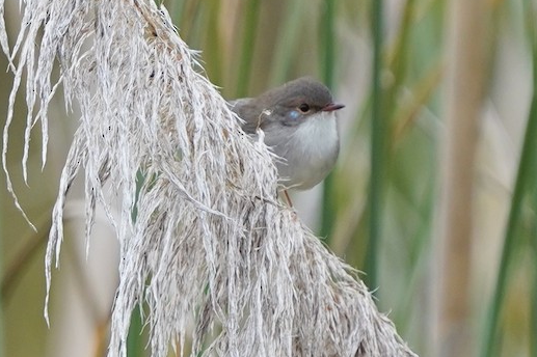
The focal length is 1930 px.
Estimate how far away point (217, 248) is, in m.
0.623
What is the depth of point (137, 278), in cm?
61.7
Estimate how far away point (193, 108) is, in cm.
61.8
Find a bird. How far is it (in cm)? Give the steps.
Pixel: (294, 130)
Opposite edges: (272, 88), (322, 180)
Apparent size = sqrt((322 - 272)^2 + (180 - 88)^2) = 105 px
Actual size: about 5.1 cm
Distance = focal length * actual size / apparent size = 1930 * 5.1 / 105 = 93.7 cm
